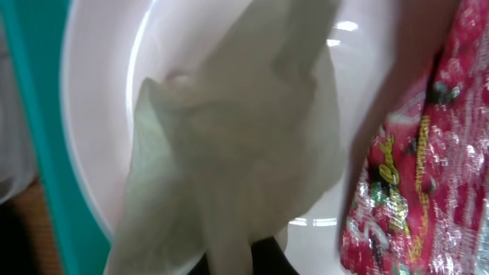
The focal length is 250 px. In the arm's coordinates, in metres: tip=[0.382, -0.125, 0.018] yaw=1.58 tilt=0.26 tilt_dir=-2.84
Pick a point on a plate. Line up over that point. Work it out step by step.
Plate: pixel (136, 39)
Going straight down, the gripper lands at: (245, 209)
Error right in the image ~ -0.043 m
Error up in the image ~ 0.070 m
Image right, in the arm's axes = (cos(yaw), sin(yaw)) = (cos(1.58), sin(1.58)) = (-0.009, 1.000)
Image up, in the arm's axes = (-sin(yaw), cos(yaw)) = (-1.000, -0.009)
Move = error right * image right + error up * image up = -0.043 * (-0.009, 1.000) + 0.070 * (-1.000, -0.009) = (-0.070, -0.044) m
Goal = tip + move = (0.382, -0.125) + (-0.070, -0.044) = (0.312, -0.169) m
Length of the move = sqrt((-0.070)**2 + (-0.044)**2) = 0.083 m
Lined up to begin with (within 0.02 m)? 0.083 >= 0.02, so no
